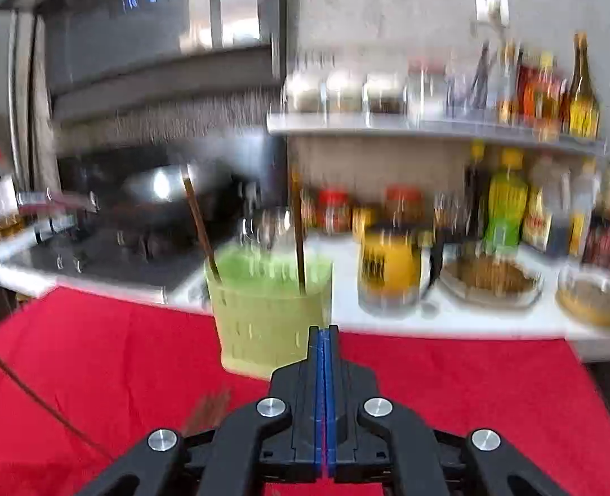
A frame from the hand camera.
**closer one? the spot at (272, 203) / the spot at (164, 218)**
Between the spot at (272, 203) and the spot at (164, 218), the lens is nearest to the spot at (164, 218).

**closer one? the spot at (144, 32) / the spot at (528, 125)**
Between the spot at (144, 32) and the spot at (528, 125), the lens is nearest to the spot at (528, 125).

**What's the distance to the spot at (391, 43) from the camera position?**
The camera is separated from the spot at (391, 43) by 70.8 centimetres.

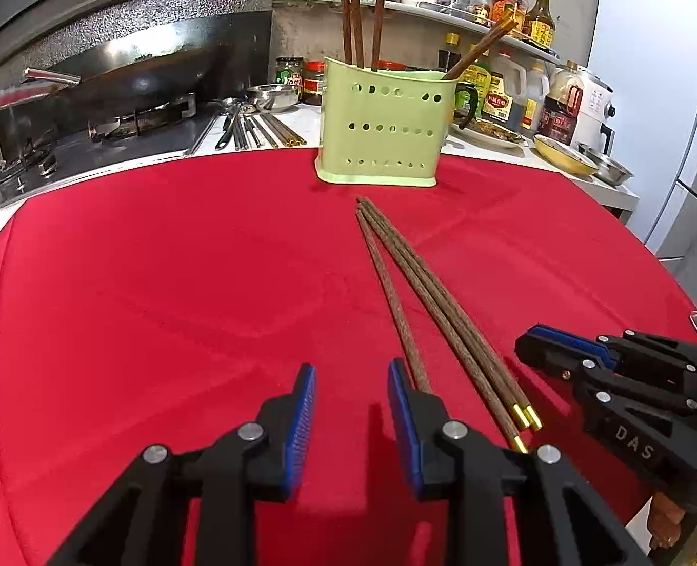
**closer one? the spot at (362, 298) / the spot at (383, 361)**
Between the spot at (362, 298) and the spot at (383, 361), the lens is nearest to the spot at (383, 361).

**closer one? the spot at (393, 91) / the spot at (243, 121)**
Between the spot at (393, 91) and the spot at (243, 121), the lens is nearest to the spot at (393, 91).

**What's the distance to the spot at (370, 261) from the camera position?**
The camera is separated from the spot at (370, 261) by 23.6 centimetres.

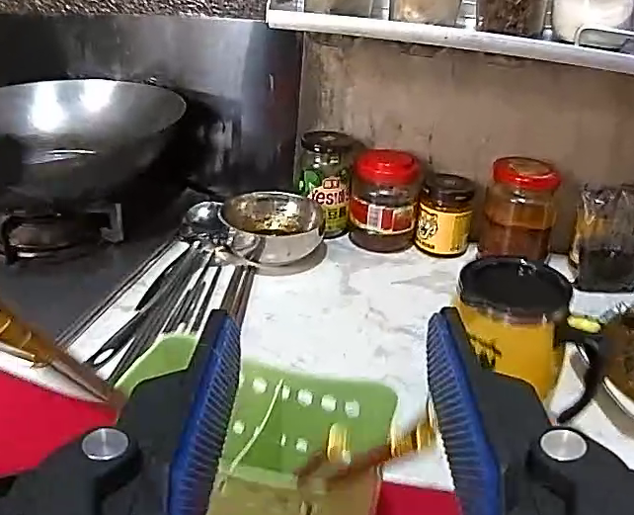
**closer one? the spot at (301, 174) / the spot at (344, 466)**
Between the spot at (301, 174) and the spot at (344, 466), the lens is nearest to the spot at (344, 466).

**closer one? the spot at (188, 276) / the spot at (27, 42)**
Between the spot at (188, 276) and the spot at (27, 42), the lens is nearest to the spot at (188, 276).

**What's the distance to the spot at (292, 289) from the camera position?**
The camera is separated from the spot at (292, 289) by 67.6 centimetres.

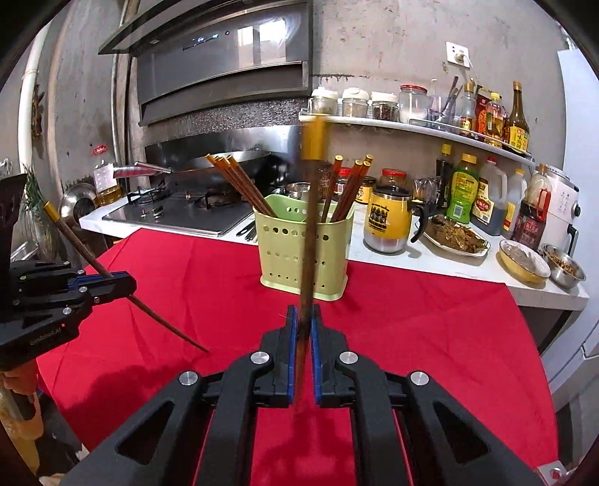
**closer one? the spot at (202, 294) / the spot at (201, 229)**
Between the spot at (202, 294) and the spot at (201, 229), the lens is nearest to the spot at (202, 294).

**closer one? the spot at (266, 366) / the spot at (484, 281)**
Between the spot at (266, 366) and the spot at (484, 281), the lens is nearest to the spot at (266, 366).

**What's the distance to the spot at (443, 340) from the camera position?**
The camera is separated from the spot at (443, 340) by 27.1 centimetres.

